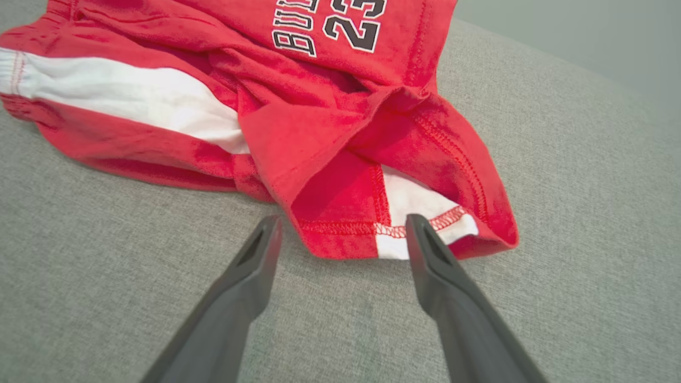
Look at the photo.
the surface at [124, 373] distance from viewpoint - 13 cm
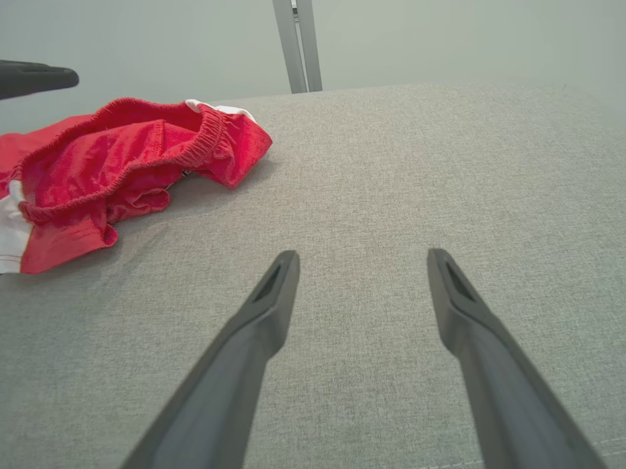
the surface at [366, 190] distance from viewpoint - 29 cm
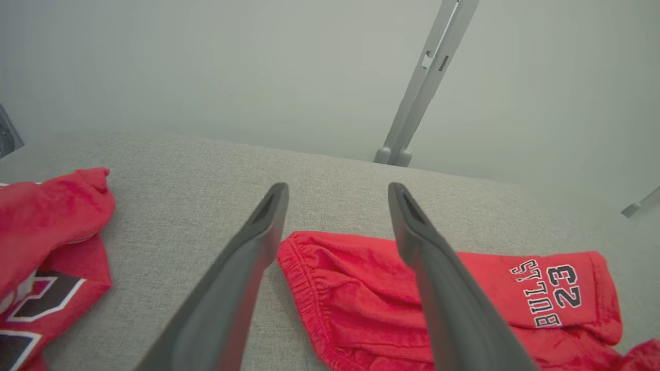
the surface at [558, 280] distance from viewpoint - 21 cm
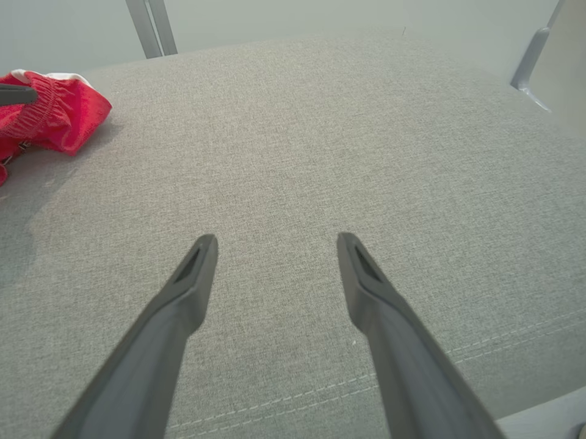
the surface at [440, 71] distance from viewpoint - 37 cm
